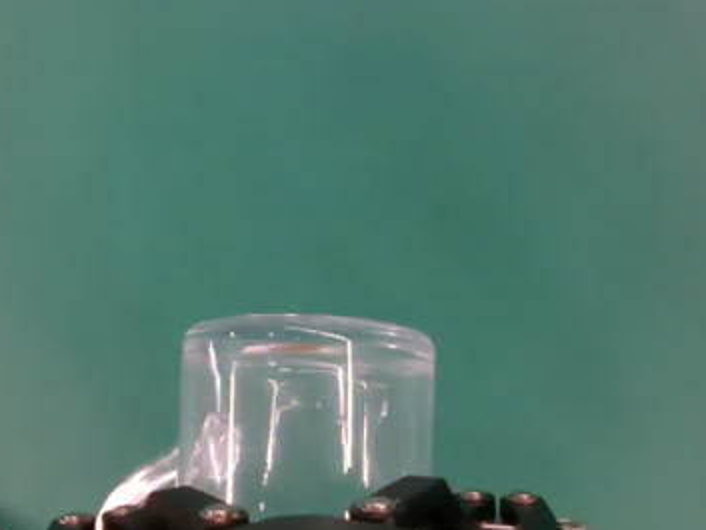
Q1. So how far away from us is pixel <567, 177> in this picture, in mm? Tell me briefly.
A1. Pixel <567, 177> appears at a camera distance of 363 mm.

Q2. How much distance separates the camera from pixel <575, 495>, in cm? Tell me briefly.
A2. In camera coordinates, pixel <575, 495> has a depth of 36.6 cm.

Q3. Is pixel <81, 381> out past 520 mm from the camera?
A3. no

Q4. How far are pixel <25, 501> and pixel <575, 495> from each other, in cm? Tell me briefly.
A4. The segment joining pixel <25, 501> and pixel <575, 495> has a length of 23.8 cm.

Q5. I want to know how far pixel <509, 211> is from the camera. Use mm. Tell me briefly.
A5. The depth of pixel <509, 211> is 366 mm.

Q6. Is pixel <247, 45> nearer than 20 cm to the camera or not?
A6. no

